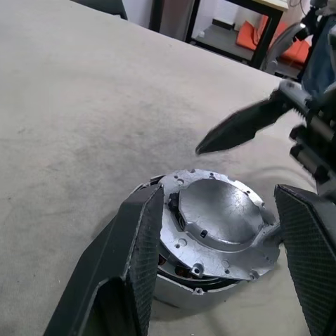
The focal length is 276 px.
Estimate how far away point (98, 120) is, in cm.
27.0
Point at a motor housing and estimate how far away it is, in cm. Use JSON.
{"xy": [180, 280], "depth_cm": 14.0}
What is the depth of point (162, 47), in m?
0.474
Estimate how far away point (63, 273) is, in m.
0.152
